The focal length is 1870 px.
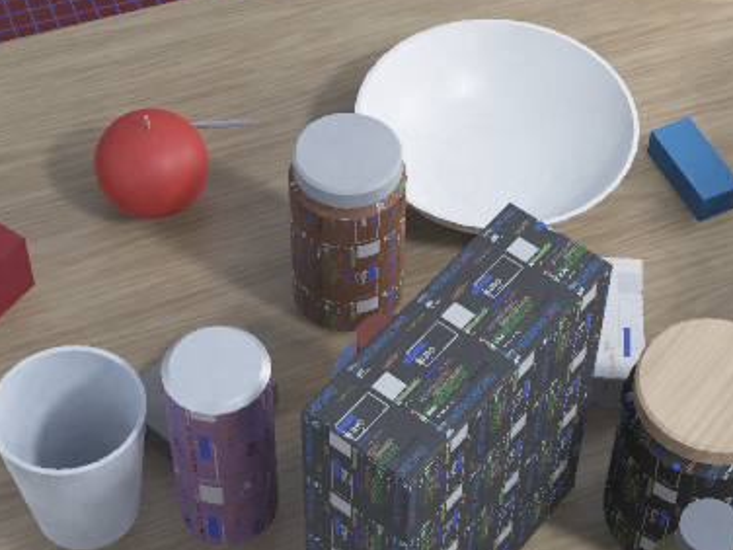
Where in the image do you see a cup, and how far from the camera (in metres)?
(73, 430), 1.019 metres

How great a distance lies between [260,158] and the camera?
3.881 ft

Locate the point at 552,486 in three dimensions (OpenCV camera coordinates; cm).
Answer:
(9.9, 11.3, 99.7)

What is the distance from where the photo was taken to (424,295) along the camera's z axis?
86.4cm

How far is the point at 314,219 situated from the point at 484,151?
19.8 cm

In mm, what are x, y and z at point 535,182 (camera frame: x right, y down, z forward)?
(105, -58, 1168)

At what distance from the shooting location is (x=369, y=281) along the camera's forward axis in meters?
1.060

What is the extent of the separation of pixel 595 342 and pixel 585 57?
31.2 cm

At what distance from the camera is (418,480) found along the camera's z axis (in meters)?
0.809

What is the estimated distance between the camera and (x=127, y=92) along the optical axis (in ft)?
3.991

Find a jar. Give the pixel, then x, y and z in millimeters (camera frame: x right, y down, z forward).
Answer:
(698,432), at (163, 77, 907)

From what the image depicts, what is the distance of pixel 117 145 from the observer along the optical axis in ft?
3.648

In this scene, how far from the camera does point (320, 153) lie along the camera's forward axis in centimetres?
101.6

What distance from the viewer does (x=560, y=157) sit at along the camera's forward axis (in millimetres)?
1180
